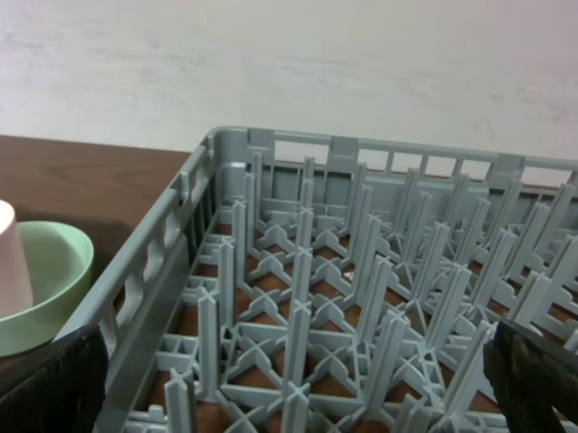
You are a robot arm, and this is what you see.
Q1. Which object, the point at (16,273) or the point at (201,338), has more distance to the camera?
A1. My answer is the point at (16,273).

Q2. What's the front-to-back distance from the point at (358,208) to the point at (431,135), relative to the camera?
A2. 16.0 cm.

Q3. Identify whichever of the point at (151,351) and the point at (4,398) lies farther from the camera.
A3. Probably the point at (151,351).

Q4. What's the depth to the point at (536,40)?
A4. 51.2 cm.

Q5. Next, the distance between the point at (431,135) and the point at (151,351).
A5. My estimate is 49.1 cm.

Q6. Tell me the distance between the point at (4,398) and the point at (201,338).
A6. 17.3 cm

